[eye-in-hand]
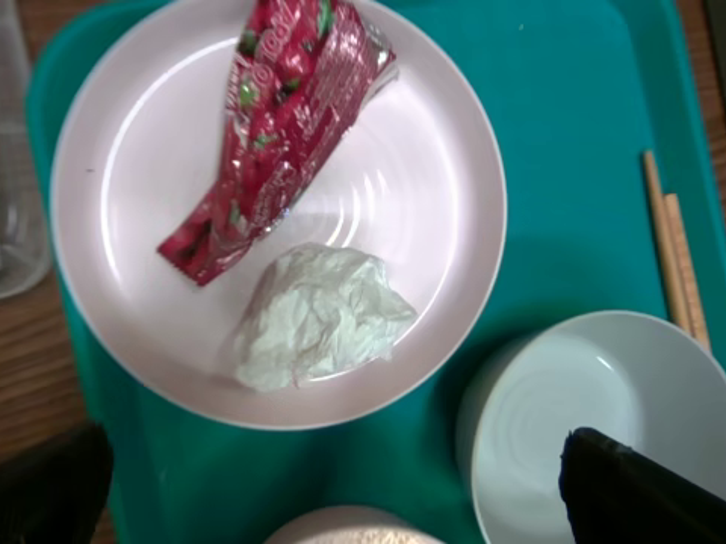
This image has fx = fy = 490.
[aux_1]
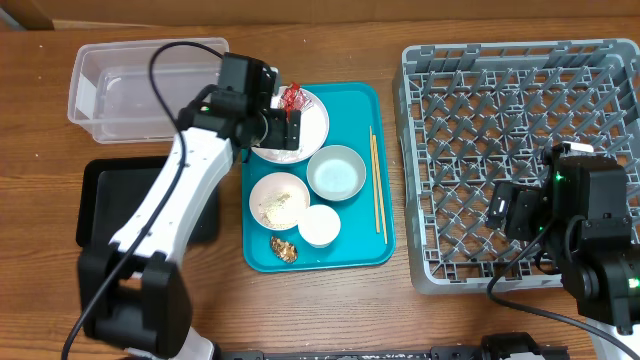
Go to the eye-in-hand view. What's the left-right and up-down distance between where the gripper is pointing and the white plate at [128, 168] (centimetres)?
left: 9 cm, then up: 2 cm
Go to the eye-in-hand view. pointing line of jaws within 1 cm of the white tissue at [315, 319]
no
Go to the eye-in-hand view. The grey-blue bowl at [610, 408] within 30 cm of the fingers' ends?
yes
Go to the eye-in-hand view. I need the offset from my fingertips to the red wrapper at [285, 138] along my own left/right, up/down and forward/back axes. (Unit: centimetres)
left: 2 cm, then up: 3 cm, then forward: 13 cm
